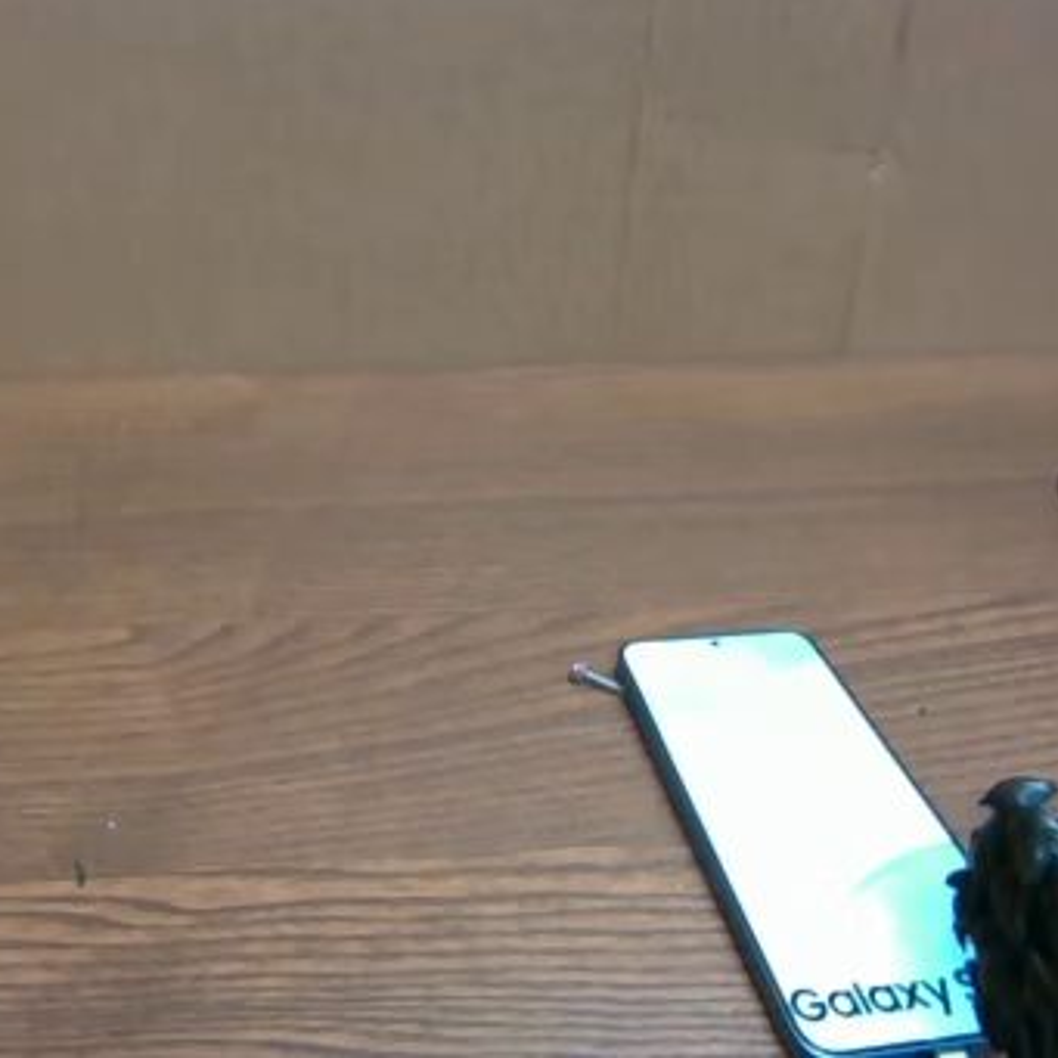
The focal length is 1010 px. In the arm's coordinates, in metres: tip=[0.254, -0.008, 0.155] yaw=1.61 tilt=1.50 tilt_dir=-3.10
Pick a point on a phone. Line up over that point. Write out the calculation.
Phone: at (823, 839)
Going straight down, the gripper lands: below the picture
Offset right in the picture ≈ 0.121 m
Offset up in the picture ≈ 0.140 m
Picture right, in the arm's axes = (cos(yaw), sin(yaw)) = (cos(1.61), sin(1.61)) = (-0.039, 0.999)
Picture up, in the arm's axes = (-sin(yaw), cos(yaw)) = (-0.999, -0.039)
Move = offset right × picture right + offset up × picture up = 0.121 × (-0.039, 0.999) + 0.140 × (-0.999, -0.039) = (-0.145, 0.115) m
Target = tip + move = (0.254, -0.008) + (-0.145, 0.115) = (0.109, 0.107) m
Length of the move = √((-0.145)² + 0.115²) = 0.185 m
Already lined up (within 0.02 m)? 0.185 ≥ 0.02, so no
